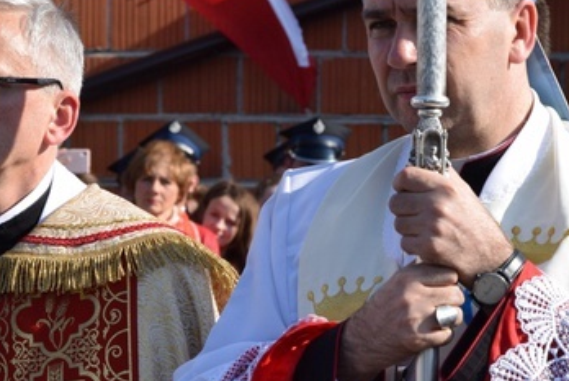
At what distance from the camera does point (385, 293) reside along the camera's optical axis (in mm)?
2720

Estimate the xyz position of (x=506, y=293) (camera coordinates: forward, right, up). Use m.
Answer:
(2.74, 0.33, -0.15)

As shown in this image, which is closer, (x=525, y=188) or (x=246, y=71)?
(x=525, y=188)

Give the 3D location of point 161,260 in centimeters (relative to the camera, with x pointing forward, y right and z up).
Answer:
(363, -25, -14)

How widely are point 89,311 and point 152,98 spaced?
572 cm

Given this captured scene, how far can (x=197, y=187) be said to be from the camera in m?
8.12

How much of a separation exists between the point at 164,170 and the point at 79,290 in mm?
3412

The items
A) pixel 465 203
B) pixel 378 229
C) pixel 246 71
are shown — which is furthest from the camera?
pixel 246 71

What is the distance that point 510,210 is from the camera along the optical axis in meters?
3.03

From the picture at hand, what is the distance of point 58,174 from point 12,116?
0.88 feet

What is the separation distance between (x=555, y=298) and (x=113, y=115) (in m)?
6.65

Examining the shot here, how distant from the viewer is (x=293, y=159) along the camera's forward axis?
7943 millimetres

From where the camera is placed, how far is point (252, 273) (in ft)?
10.6

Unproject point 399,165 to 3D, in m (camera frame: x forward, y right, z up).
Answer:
(3.21, 0.20, 0.04)

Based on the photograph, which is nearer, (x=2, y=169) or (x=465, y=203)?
(x=465, y=203)

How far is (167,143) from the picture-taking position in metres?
7.18

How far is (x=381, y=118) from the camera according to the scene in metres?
9.24

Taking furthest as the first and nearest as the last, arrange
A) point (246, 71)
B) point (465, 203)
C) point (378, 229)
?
point (246, 71), point (378, 229), point (465, 203)

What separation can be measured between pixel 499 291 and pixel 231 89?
6.58 metres

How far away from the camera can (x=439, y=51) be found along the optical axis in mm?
2627

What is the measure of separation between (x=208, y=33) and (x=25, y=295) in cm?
565

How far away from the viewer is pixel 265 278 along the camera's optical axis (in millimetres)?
3208

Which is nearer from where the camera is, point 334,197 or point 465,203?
point 465,203
